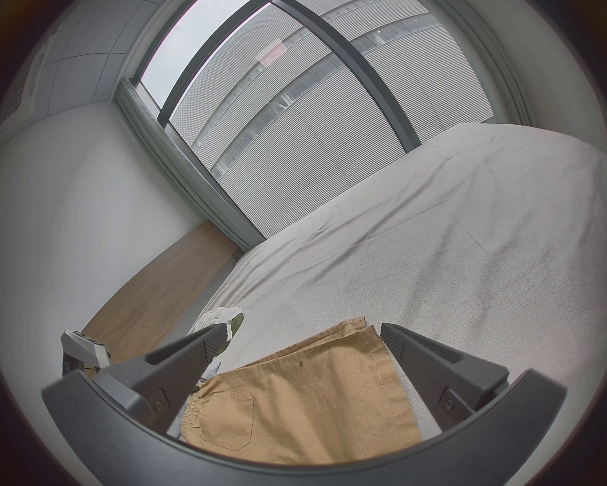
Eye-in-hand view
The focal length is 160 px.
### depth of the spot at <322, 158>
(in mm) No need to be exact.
1051 millimetres

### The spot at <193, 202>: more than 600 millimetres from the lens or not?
Yes

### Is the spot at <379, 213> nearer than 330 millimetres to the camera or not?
No

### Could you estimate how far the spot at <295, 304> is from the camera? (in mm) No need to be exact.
416 millimetres

